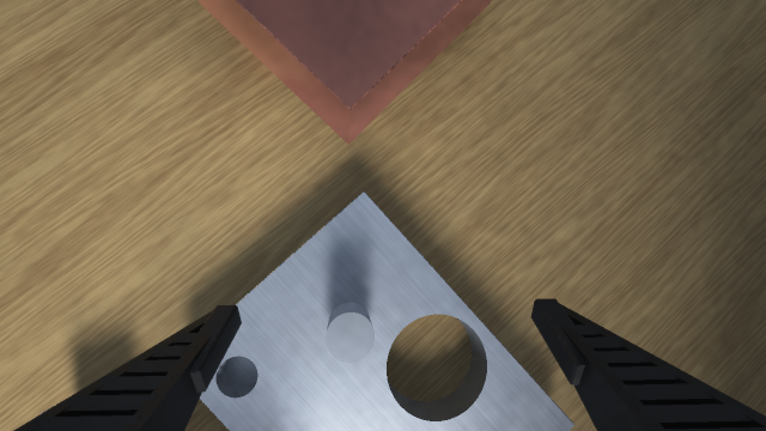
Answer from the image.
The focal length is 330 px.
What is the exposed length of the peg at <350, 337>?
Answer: 25 millimetres
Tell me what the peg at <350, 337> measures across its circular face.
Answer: 21 millimetres
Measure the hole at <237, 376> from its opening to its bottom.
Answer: 14 millimetres
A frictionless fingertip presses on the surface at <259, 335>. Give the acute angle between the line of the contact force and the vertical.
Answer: 0 deg
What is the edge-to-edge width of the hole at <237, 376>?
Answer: 19 millimetres
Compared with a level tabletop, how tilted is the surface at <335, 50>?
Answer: 0 deg
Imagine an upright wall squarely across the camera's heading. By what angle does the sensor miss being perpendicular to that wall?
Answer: 8 deg
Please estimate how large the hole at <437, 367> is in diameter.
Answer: 53 millimetres
